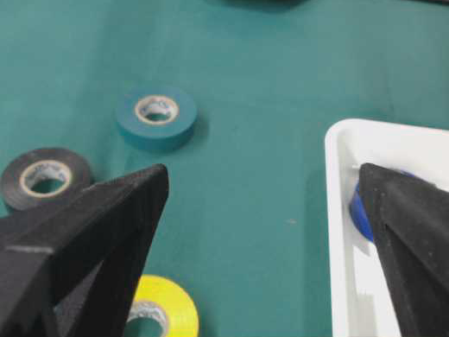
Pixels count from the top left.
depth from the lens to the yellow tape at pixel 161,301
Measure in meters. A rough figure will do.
~0.36m
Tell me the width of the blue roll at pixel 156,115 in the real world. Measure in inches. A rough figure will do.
~3in
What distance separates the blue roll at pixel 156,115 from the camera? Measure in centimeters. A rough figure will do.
~50cm
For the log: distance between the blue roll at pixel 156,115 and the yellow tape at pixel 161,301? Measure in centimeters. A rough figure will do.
~19cm
